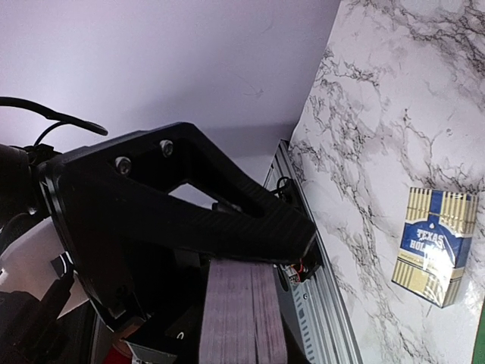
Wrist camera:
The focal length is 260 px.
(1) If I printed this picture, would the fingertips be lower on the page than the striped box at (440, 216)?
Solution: Yes.
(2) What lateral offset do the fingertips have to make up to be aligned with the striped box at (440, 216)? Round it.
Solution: The arm's lateral step to align the jaws with the striped box at (440, 216) is 16 centimetres right.
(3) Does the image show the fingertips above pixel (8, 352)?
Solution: Yes.
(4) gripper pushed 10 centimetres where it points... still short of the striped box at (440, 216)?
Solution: No
